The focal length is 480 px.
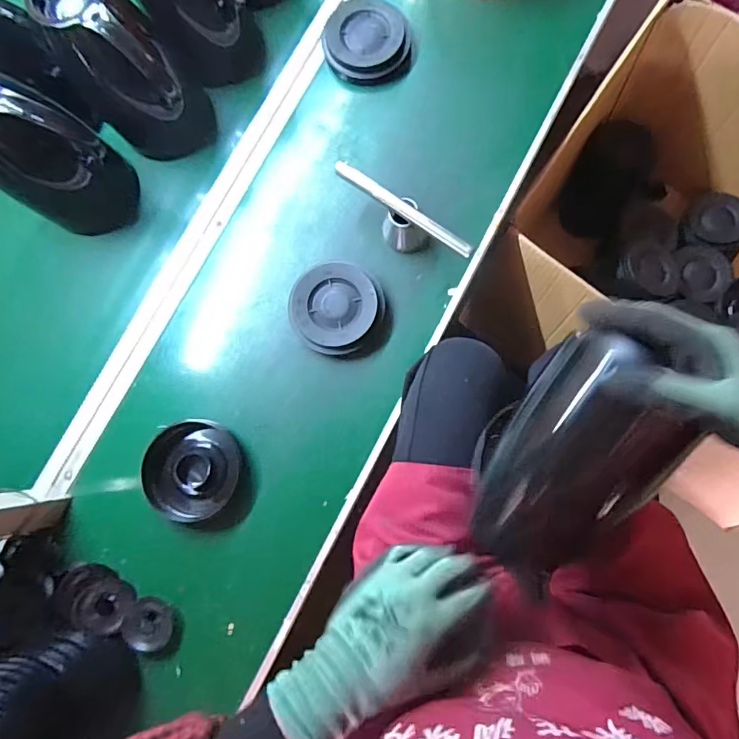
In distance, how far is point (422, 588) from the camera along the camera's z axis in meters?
0.346

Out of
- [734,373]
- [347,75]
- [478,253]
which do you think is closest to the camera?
[734,373]

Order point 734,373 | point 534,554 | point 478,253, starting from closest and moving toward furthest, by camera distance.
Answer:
point 734,373 → point 534,554 → point 478,253

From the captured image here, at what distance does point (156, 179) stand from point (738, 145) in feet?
3.269

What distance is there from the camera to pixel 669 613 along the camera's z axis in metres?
0.434

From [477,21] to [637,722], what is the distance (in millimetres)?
831

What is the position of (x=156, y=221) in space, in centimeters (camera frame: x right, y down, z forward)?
(-29.4, -20.7, 70.9)

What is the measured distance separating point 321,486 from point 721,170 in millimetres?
969

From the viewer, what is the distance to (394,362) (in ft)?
2.017

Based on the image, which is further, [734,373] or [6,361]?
[6,361]

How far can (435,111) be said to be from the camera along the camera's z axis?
2.195 ft

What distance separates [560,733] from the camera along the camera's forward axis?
0.263 metres

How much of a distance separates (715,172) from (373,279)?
0.784 m

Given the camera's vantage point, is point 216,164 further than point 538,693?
Yes

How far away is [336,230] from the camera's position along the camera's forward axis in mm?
652

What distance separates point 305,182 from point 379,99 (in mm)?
165

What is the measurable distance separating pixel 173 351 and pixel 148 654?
0.365 metres

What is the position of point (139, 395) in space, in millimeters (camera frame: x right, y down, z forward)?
(-290, 34, 652)

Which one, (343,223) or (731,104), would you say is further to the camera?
(731,104)

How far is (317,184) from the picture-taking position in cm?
65.9

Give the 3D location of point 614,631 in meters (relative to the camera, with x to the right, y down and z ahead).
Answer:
(0.229, 0.244, 0.420)

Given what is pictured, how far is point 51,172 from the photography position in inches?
24.01

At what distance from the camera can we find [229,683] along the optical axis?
58.9 cm
